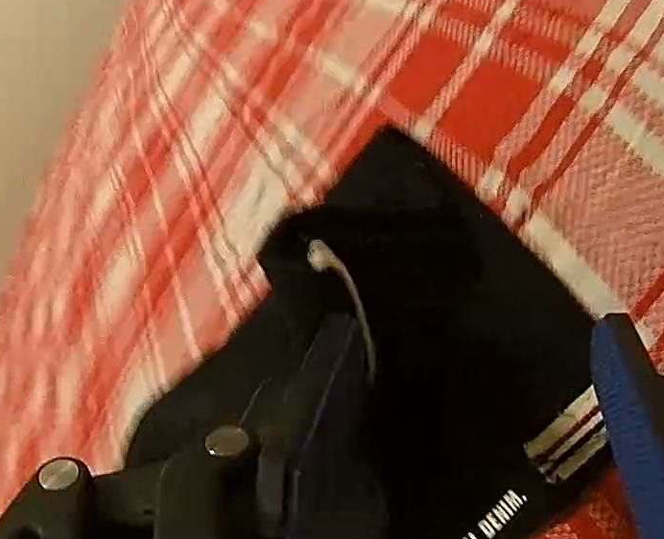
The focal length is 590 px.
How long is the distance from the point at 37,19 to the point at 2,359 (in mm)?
1356

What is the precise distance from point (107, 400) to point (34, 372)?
44.5cm

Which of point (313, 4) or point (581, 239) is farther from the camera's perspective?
point (313, 4)

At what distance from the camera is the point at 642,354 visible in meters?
0.095

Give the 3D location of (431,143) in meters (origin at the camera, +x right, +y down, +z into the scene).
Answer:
(0.035, -0.044, 0.203)

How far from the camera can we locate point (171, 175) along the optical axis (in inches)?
18.03

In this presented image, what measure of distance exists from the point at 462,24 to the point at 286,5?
0.689ft

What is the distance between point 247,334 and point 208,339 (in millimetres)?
60

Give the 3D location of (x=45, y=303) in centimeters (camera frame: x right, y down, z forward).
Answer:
(-45.6, 6.8, 85.6)

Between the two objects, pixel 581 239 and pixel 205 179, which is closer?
pixel 581 239

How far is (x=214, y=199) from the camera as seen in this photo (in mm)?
360

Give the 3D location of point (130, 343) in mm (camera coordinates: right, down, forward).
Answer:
(-149, 57, 416)

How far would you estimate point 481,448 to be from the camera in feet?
0.508

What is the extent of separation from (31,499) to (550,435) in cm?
11.9

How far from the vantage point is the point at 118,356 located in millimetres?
435

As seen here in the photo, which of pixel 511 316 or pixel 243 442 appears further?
pixel 511 316

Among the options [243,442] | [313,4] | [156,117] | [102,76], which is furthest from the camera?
[102,76]

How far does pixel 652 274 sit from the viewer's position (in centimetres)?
12.5

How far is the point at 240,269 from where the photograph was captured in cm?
29.7

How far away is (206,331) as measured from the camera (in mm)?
311

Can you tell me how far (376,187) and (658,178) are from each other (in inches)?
4.36

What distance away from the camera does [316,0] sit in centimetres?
33.9

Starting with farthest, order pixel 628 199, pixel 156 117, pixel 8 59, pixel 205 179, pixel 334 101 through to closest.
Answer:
pixel 8 59 → pixel 156 117 → pixel 205 179 → pixel 334 101 → pixel 628 199
